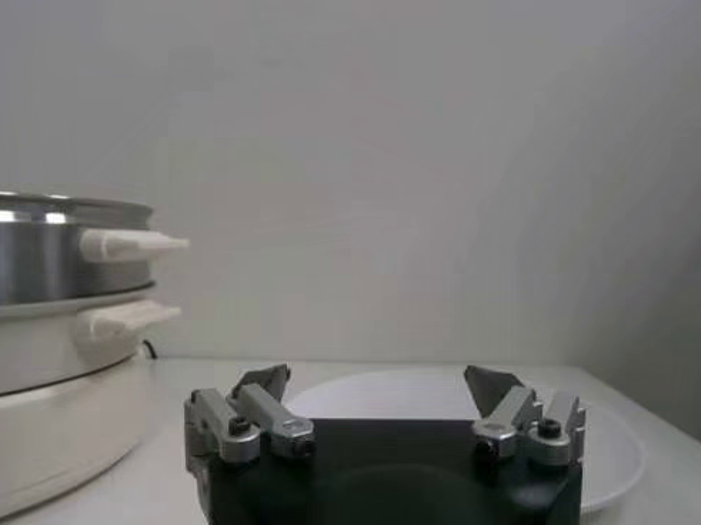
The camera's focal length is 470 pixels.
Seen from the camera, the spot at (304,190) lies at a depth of 73.5 cm.
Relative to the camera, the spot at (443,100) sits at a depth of 72.2 cm.
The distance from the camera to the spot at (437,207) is 73.8 cm.
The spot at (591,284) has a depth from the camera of 74.9 cm.
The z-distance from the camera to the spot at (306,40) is 71.5 cm.
